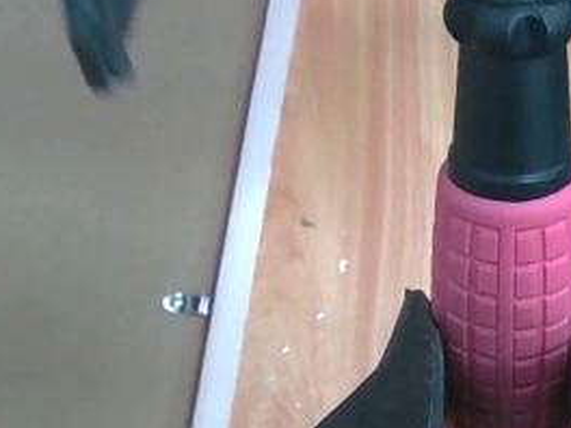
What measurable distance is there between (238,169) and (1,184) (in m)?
0.094

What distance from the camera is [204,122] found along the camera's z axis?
0.443m

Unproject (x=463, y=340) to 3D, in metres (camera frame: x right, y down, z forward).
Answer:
(0.023, 0.017, 0.121)

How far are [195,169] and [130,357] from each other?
0.086 m

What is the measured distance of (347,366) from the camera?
42.0 cm

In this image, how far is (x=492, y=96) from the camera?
109 mm

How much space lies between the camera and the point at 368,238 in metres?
0.444

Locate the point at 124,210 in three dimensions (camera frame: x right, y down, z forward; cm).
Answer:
(-6.4, -0.2, 42.2)

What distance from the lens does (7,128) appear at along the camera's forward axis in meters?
0.427

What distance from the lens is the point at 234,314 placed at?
0.410m

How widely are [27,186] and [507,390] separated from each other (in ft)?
1.075

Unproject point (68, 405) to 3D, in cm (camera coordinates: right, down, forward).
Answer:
(-7.9, 7.3, 39.1)

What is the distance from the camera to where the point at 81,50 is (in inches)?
4.90

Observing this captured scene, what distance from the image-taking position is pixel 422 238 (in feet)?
1.471

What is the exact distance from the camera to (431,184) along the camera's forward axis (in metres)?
0.459

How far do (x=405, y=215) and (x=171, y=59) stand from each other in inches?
5.05

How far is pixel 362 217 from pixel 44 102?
0.145 meters
